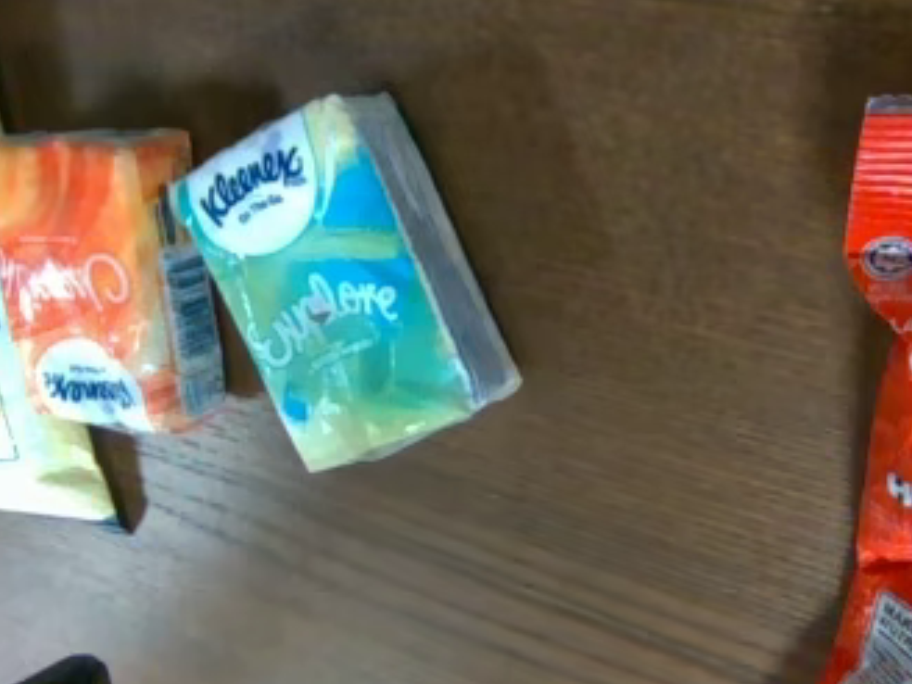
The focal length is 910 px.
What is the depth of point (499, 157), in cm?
20.2
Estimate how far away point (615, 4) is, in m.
0.18
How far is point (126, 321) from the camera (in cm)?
22.3
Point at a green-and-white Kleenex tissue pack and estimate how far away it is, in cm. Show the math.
Position in the image: (315, 215)
Endpoints: (270, 127), (424, 435)
Span in the image = sqrt((424 - 270)**2 + (435 - 127)**2) = 344 px
Actual span ~ 7.3 cm
Distance from the camera = focal length * actual span / span in the image = 910 * 7.3 / 344 = 19.3 cm
